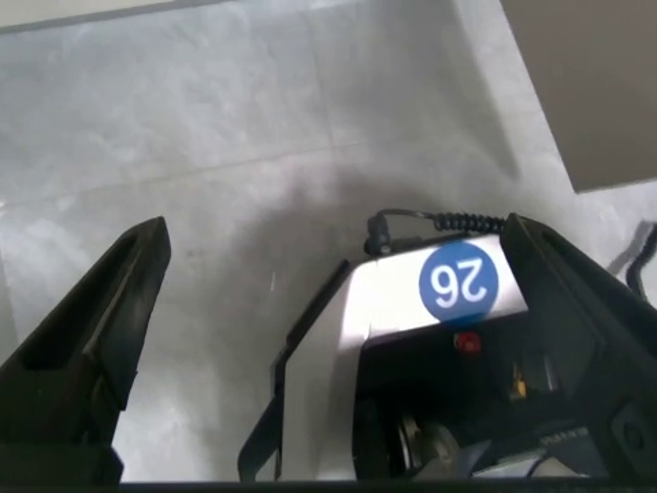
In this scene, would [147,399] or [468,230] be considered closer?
[468,230]

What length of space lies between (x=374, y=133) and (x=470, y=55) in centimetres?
22.3

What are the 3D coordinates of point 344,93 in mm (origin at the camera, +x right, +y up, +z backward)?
(25, 258, -761)

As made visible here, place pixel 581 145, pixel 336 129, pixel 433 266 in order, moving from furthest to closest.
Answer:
pixel 336 129, pixel 581 145, pixel 433 266

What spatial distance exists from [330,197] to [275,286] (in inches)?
6.92

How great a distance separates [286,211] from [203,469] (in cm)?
45.2

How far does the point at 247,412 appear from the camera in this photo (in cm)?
73.7

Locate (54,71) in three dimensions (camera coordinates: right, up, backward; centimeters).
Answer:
(-43.8, 27.9, -68.6)

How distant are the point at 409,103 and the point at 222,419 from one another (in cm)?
62.6

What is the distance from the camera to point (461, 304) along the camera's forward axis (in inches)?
20.73

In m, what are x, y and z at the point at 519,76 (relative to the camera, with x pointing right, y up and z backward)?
(0.337, 0.302, -0.809)

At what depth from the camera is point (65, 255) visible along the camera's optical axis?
0.690m

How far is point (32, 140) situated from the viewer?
68.3 centimetres

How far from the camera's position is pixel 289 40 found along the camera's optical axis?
0.744 metres

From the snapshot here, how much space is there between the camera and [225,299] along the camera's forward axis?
73.0 cm

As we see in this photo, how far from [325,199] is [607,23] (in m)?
0.437

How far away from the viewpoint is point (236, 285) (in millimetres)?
733

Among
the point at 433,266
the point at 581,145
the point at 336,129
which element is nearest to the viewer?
the point at 433,266

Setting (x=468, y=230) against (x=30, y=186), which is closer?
(x=468, y=230)

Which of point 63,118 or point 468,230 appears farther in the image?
point 63,118

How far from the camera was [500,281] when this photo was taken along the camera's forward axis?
53.3 cm

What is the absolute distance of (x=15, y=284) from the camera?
2.223 ft

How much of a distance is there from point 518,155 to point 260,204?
0.465 metres
